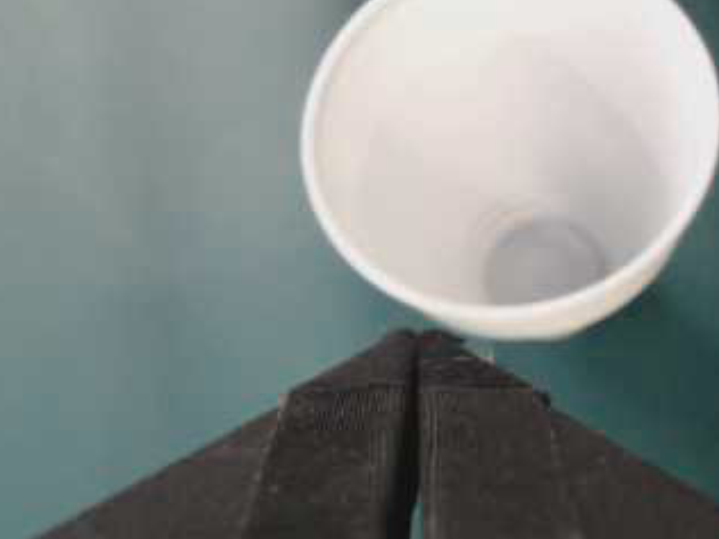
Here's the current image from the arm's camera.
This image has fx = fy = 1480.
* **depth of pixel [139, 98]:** 28.4 centimetres
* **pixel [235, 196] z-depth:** 27.2 centimetres
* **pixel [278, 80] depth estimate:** 27.9 centimetres
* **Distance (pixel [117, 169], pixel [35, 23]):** 3.7 centimetres
